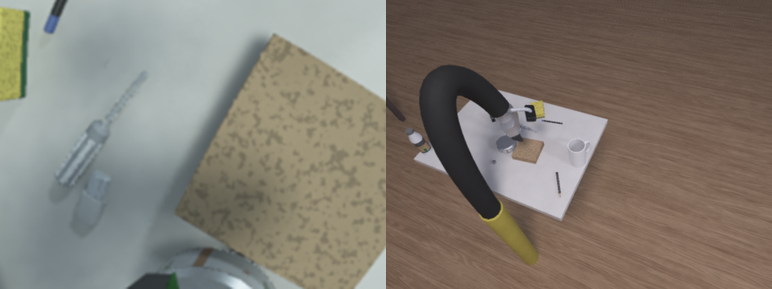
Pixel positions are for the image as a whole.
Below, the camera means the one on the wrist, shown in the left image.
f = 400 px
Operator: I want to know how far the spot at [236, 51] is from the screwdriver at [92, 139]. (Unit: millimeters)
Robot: roughly 99 mm
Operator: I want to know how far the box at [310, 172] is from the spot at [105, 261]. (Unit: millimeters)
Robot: roughly 159 mm
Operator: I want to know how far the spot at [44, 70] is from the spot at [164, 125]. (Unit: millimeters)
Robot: roughly 97 mm
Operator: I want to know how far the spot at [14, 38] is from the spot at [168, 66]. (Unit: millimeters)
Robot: roughly 110 mm
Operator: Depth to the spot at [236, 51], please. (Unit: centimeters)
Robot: Maybe 21.5 cm.
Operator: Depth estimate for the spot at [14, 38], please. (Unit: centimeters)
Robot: 24.2 cm, roughly.
